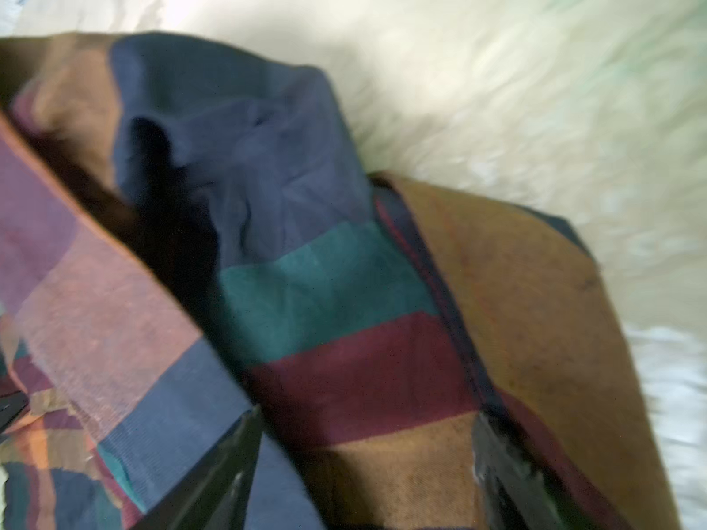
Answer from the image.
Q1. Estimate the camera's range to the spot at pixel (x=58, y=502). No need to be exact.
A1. Approximately 27 centimeters

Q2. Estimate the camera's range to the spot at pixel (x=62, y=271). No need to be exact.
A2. Approximately 11 centimeters

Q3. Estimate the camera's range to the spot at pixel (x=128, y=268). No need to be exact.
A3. Approximately 10 centimeters

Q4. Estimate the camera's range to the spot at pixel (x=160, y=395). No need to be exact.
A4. Approximately 10 centimeters

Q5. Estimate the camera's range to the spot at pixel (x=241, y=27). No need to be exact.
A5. Approximately 15 centimeters

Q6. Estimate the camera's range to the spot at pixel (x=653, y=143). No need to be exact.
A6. Approximately 7 centimeters

